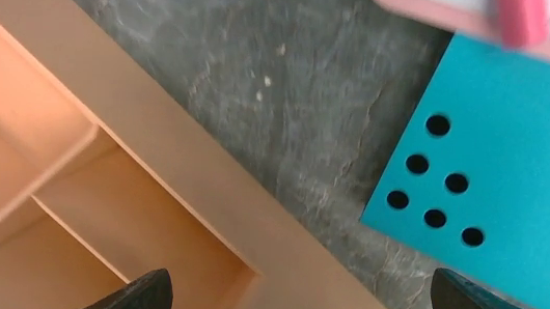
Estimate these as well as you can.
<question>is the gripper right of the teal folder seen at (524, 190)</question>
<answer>no</answer>
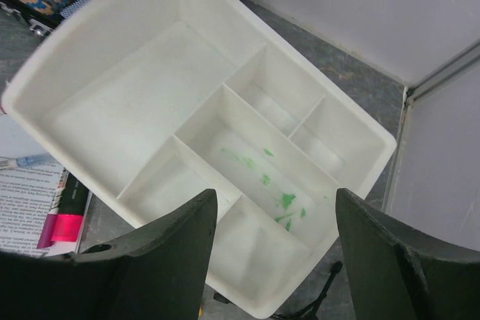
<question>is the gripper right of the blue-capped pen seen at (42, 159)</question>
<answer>yes</answer>
